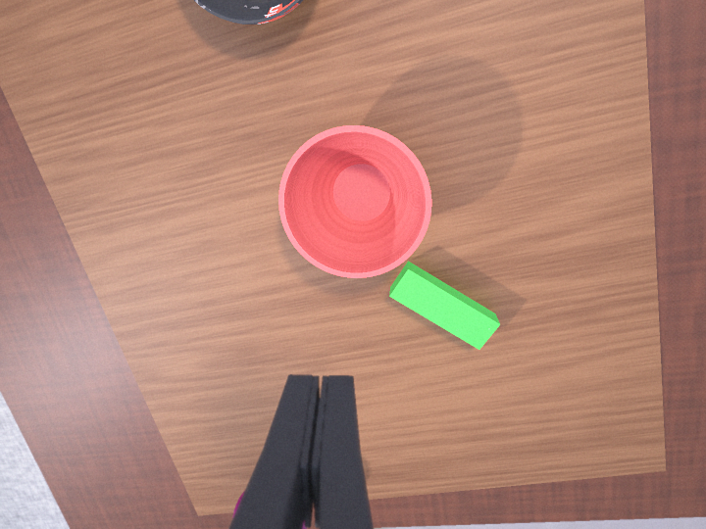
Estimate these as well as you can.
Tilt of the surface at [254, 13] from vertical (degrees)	37
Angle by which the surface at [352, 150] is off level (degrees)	58
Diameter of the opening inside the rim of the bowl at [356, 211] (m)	0.075
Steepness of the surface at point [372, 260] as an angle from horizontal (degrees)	71
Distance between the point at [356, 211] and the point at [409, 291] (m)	0.060
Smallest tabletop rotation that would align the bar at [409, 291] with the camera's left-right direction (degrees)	30
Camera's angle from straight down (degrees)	20
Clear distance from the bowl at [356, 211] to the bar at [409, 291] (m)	0.020
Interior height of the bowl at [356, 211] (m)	0.041
